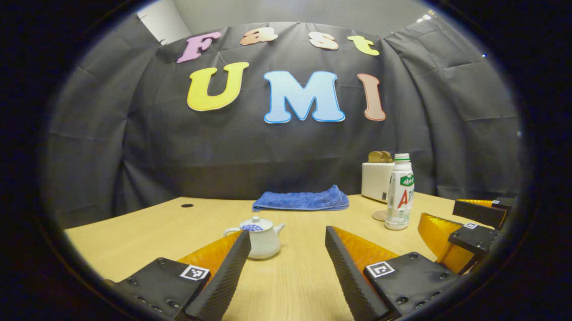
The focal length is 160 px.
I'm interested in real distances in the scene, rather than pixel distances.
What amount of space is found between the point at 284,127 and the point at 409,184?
540mm

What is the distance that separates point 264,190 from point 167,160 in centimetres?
53.8

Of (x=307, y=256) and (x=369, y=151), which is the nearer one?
(x=307, y=256)

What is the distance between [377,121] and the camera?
70.0 centimetres

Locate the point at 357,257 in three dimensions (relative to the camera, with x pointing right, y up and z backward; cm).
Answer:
(4.8, -7.3, -8.0)

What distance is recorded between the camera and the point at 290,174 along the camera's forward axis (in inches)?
26.87

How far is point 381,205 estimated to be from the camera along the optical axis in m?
0.481

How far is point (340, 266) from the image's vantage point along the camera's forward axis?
83 millimetres

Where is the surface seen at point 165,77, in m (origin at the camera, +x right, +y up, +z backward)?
(-0.770, 0.617, -0.680)

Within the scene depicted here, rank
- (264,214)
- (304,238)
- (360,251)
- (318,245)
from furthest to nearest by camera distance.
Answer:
(264,214), (304,238), (318,245), (360,251)

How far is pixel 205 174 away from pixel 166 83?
2.374ft

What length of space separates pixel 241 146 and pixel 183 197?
46.4 cm

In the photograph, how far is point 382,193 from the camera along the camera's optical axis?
514 mm

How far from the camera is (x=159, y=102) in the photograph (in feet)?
2.198

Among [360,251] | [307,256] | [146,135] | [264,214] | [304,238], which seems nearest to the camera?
[360,251]

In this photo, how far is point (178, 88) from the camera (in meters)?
0.679

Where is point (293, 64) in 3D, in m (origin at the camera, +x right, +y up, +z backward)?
(0.039, 0.568, -0.702)

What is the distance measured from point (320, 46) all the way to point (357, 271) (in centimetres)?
108.0

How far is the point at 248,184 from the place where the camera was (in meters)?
0.688

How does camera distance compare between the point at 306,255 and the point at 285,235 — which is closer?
the point at 306,255

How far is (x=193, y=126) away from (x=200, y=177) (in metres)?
0.282

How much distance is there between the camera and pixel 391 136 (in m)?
0.700

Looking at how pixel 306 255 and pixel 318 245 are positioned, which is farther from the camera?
pixel 318 245
